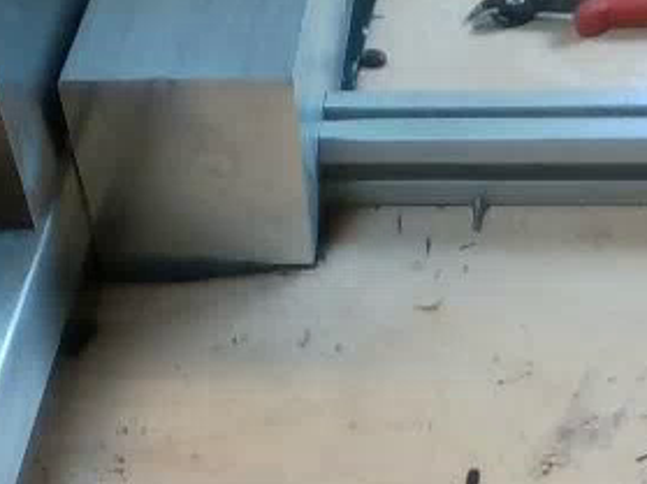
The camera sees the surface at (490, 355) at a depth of forty-seven centimetres.
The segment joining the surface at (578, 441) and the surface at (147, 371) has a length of fifteen centimetres.
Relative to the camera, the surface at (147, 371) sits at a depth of forty-eight centimetres.
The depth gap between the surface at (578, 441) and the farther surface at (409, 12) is nineteen centimetres.
